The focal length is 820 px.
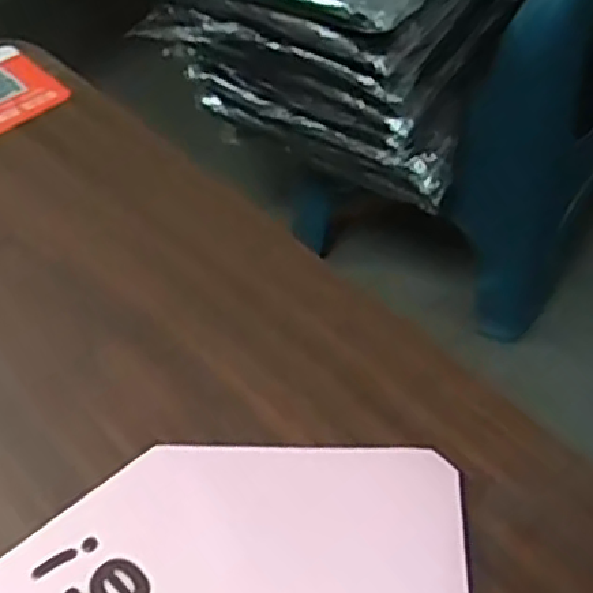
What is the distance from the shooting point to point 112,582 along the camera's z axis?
0.367 metres

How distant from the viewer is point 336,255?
1.381m

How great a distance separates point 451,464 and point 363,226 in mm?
938

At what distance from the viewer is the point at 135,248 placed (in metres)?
0.519

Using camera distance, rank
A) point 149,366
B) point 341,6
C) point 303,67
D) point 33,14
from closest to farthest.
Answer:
point 149,366 → point 341,6 → point 303,67 → point 33,14

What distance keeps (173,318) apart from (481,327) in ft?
2.513

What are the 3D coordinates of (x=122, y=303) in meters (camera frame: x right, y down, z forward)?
(-0.100, 0.004, 0.487)

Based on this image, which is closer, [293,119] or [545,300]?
[293,119]

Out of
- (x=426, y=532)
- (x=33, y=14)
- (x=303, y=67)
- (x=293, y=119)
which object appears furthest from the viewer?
(x=33, y=14)

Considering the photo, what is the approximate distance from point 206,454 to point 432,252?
856 millimetres

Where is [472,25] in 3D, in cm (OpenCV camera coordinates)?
(18.9, -29.2, 87.7)

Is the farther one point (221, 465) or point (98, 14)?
point (98, 14)

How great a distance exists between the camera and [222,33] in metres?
0.904

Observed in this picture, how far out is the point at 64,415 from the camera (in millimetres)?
439

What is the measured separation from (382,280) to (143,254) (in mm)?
787

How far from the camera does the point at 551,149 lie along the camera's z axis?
99.5 centimetres

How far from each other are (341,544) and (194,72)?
76.4cm

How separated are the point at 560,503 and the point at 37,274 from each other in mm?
323

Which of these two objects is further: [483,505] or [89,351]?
[89,351]

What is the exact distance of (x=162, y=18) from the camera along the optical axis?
969 mm

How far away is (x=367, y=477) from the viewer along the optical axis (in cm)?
38.7

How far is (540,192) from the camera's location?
40.40 inches

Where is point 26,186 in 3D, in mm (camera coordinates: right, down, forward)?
(-173, -71, 554)
